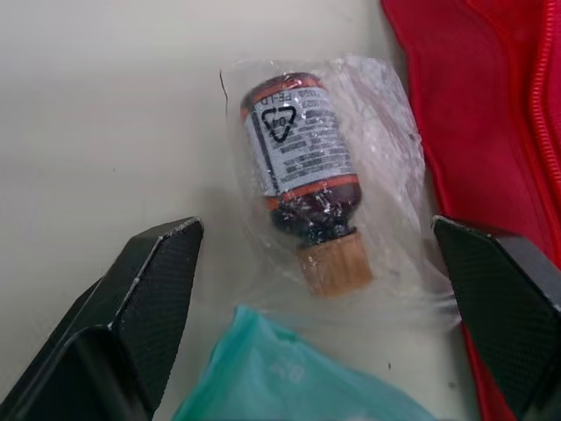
In this picture, how far from the camera is the little brown bottle at [302, 175]? Answer in a sentence.
Answer:
The camera is separated from the little brown bottle at [302, 175] by 9.6 cm.
In this picture, how far from the camera is pixel [188, 153]? Answer in a sentence.
Answer:
The camera is separated from pixel [188, 153] by 11.0 cm.
In this picture, how far from the camera is pixel [525, 66]? Answer in a sentence.
Answer:
The camera is separated from pixel [525, 66] by 11.6 cm.
In this picture, how far from the camera is pixel [549, 24]? Answer in a sentence.
Answer:
The camera is separated from pixel [549, 24] by 11.6 cm.
